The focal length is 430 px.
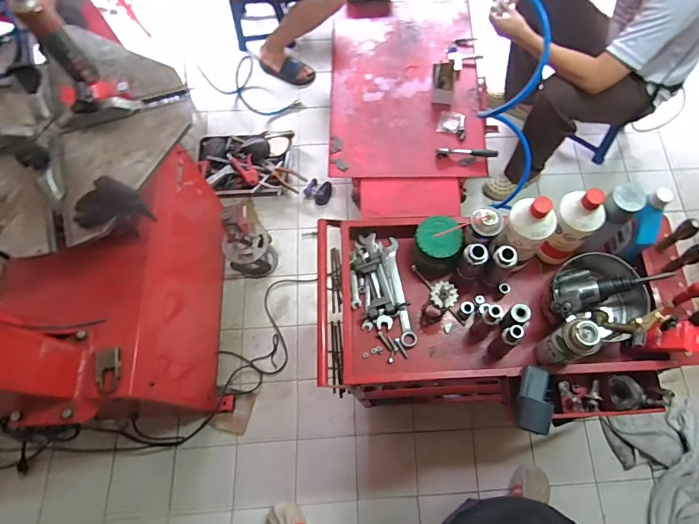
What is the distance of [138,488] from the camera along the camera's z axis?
4.775 ft

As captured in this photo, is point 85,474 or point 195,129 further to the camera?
point 195,129

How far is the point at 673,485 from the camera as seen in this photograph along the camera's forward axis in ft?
4.259

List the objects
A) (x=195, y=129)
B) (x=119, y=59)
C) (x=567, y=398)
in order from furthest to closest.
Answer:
(x=195, y=129)
(x=119, y=59)
(x=567, y=398)

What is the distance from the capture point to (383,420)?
57.14 inches

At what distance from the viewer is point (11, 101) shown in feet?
3.956

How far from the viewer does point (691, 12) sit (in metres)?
1.134

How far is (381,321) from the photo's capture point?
2.928 ft

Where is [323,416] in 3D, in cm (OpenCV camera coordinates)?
(-8.4, 55.2, 148.6)

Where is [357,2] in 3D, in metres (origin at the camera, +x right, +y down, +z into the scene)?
(0.058, -1.232, 2.137)

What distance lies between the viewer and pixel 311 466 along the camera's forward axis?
56.49 inches

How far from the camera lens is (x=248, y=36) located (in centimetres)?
233.6

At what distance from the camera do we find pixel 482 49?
2028 mm

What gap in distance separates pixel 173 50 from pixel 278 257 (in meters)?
1.320

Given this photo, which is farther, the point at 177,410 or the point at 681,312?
the point at 177,410

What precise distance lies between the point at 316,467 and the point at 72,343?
0.822 meters

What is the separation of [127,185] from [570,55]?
1.288 meters

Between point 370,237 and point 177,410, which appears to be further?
point 177,410

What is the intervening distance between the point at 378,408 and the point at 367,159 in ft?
3.075

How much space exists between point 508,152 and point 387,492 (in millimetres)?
1396

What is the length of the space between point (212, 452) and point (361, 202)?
1031mm

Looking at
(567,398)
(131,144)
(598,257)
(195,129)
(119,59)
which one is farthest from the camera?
(195,129)

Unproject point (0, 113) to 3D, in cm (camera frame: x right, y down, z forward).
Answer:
(-84.2, -35.5, 118.5)
